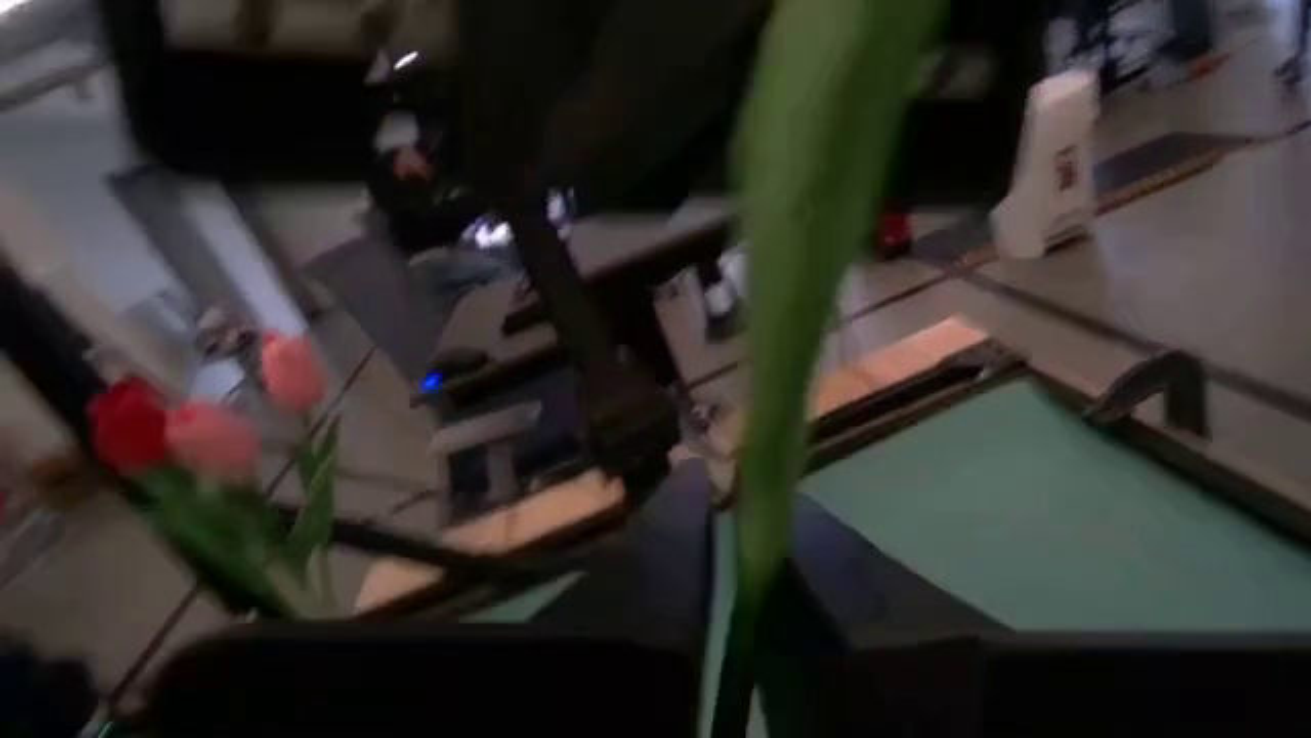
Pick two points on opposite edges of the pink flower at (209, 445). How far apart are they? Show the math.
Actual size: about 3.9 cm
Edges: (202, 475), (221, 406)
Apparent size = sqrt((221 - 202)^2 + (475 - 406)^2) = 72 px
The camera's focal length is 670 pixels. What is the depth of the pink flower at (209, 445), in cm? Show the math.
Distance from the camera = focal length * actual size / apparent size = 670 * 3.9 / 72 = 36.3 cm
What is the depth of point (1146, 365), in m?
0.528
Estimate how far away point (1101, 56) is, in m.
4.147
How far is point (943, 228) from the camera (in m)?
3.354
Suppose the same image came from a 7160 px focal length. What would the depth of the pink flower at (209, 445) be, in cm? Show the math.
Distance from the camera = focal length * actual size / apparent size = 7160 * 3.9 / 72 = 387.8 cm
